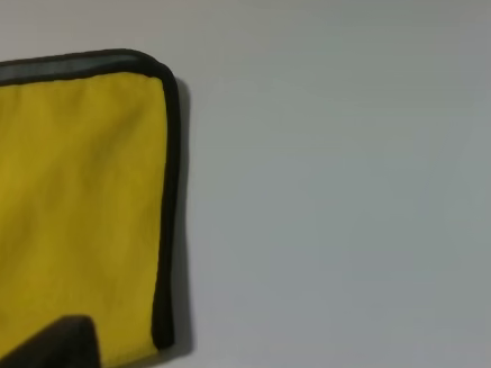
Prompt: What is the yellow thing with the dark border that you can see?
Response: It looks like a piece of fabric, such as a cleaning cloth or small towel.

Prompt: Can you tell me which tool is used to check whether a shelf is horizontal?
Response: A spirit level

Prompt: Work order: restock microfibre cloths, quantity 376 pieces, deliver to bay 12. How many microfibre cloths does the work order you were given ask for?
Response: The work order asks for 376 pieces.

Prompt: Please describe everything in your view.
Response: A yellow cloth with a black edge lies on the left side of a plain, pale grey surface. A blurry dark shape, possibly part of the gripper, shows at the lower left. The rest of the surface is empty.

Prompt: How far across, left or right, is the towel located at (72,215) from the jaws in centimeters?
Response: It's 17.3 centimetres left.

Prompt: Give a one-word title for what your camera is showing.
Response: Cloth

